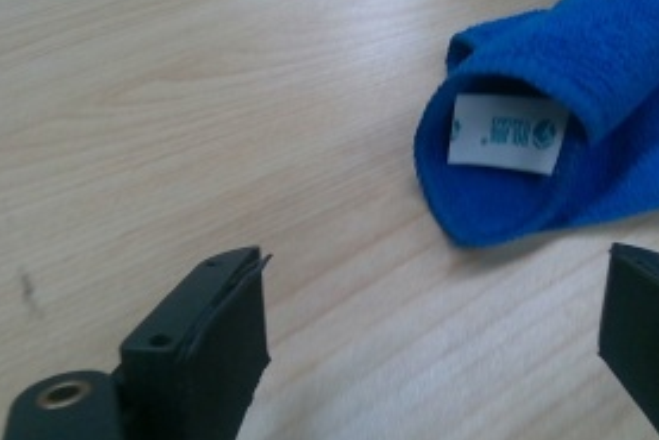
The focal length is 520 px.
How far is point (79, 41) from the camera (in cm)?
20.0
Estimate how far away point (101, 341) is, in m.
0.134
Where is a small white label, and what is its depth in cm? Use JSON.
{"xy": [510, 134], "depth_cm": 14.6}
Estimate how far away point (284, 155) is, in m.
0.169
